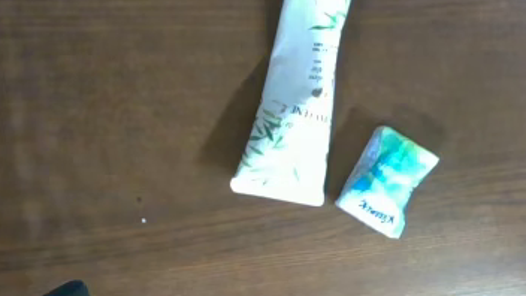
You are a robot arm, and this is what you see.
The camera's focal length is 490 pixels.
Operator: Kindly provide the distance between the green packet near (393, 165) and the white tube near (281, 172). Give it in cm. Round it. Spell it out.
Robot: Eight centimetres
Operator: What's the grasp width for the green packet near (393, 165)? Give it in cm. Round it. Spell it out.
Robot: Five centimetres
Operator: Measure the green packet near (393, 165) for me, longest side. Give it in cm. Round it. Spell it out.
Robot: Seven centimetres
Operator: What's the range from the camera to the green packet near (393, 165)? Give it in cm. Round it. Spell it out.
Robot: Thirty-six centimetres
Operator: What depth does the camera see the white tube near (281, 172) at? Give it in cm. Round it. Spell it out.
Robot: Thirty-five centimetres
